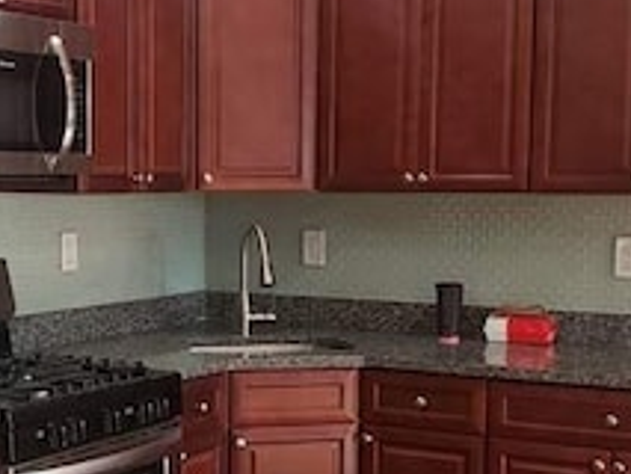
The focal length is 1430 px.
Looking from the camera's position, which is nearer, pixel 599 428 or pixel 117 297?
pixel 599 428

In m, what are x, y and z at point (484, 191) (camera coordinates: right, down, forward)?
(0.49, -0.13, 4.29)

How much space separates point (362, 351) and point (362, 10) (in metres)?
1.04

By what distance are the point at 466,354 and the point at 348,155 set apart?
0.74 meters

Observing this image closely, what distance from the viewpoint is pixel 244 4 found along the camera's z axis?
4.33 metres

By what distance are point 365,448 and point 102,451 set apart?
1050 mm

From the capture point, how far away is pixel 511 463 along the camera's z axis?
3905 millimetres

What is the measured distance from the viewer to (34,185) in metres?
3.83

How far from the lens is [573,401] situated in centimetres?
381

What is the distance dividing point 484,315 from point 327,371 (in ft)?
2.39

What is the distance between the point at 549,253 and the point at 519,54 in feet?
2.17

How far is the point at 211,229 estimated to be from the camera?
4.98 meters

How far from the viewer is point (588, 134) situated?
412 centimetres

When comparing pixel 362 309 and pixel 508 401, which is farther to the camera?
pixel 362 309

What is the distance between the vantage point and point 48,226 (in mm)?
4172

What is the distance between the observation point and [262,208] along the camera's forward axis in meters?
4.92

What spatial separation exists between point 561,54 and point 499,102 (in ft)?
0.73

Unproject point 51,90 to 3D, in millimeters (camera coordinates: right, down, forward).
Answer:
(-654, -364, 3529)

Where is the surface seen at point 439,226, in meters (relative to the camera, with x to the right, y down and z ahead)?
(0.40, -0.03, 4.67)

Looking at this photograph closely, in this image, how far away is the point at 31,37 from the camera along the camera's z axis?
137 inches
